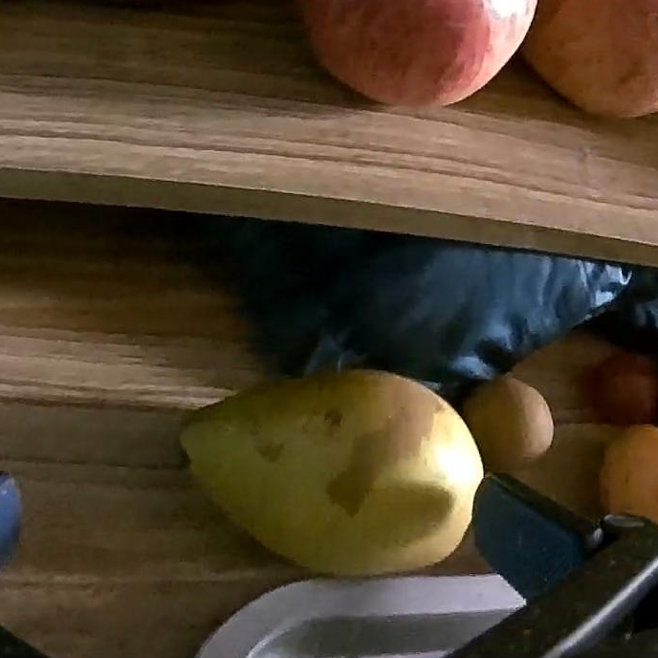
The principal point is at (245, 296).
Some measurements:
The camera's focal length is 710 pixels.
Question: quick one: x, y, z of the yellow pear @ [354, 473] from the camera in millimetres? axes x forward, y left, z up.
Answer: (151, -24, -37)

